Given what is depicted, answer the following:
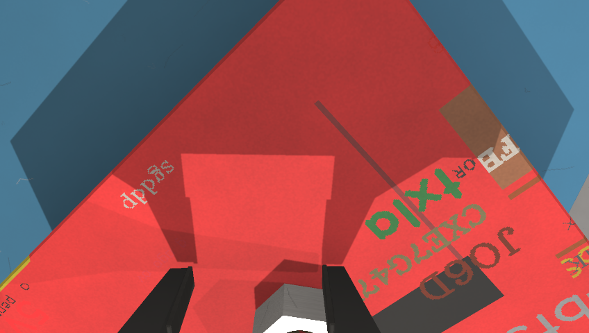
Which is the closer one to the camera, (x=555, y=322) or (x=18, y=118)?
(x=555, y=322)

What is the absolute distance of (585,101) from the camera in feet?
0.617

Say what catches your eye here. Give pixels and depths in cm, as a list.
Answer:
- box (316, 187): 11.1 cm

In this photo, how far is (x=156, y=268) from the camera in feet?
0.404

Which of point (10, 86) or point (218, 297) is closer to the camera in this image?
point (218, 297)

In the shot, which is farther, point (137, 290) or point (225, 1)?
point (225, 1)

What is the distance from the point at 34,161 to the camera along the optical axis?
0.670ft

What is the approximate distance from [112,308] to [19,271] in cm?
3.0

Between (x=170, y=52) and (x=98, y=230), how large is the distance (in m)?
0.095

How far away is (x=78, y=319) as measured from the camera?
5.21 inches

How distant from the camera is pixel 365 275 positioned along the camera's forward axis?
0.123 meters

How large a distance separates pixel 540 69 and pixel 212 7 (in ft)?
0.494

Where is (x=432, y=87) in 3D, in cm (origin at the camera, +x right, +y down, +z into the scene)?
(3.4, -2.0, 9.9)

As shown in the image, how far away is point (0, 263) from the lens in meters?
0.231

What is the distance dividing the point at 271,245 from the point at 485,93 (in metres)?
0.132

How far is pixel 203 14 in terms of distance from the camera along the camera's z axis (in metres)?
0.174

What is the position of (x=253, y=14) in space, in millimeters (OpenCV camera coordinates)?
(-18, -66, 174)

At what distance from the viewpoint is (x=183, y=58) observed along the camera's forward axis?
18.2 centimetres
